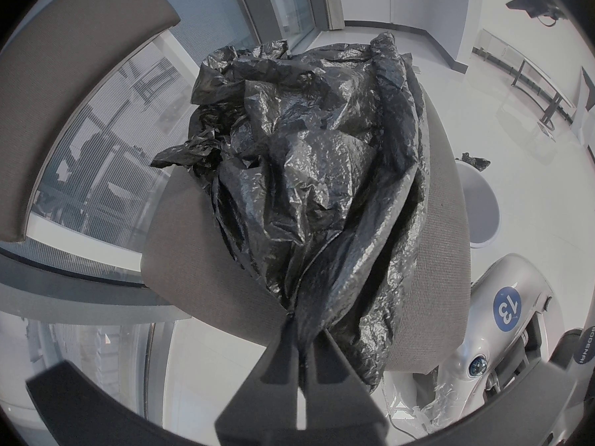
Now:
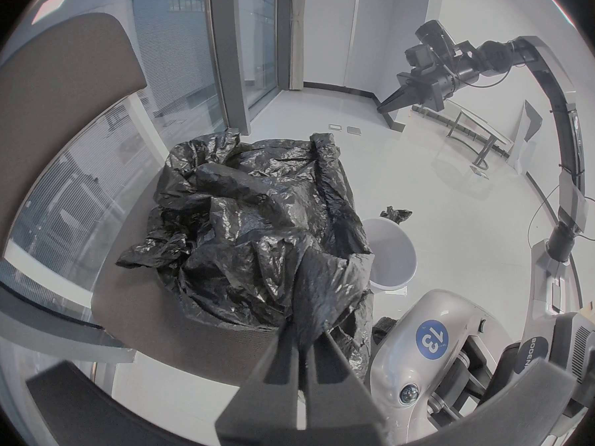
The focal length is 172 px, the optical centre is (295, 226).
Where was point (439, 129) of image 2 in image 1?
[503, 76]
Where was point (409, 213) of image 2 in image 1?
[487, 163]
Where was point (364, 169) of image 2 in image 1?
hidden
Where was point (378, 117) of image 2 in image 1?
[435, 55]
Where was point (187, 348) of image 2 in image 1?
[270, 318]
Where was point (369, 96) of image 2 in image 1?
[420, 33]
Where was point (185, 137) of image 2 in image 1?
hidden
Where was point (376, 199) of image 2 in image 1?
hidden
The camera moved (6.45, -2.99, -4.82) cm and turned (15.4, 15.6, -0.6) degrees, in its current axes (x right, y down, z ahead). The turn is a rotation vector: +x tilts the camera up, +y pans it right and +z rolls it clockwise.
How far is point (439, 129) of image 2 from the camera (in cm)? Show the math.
Same point in image 1: (503, 76)
Lens distortion: too large to triangulate
Estimated depth ≈ 175.3 cm
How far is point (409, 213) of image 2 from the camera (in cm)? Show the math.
Same point in image 1: (487, 163)
Lens distortion: too large to triangulate
Estimated depth ≈ 62.1 cm
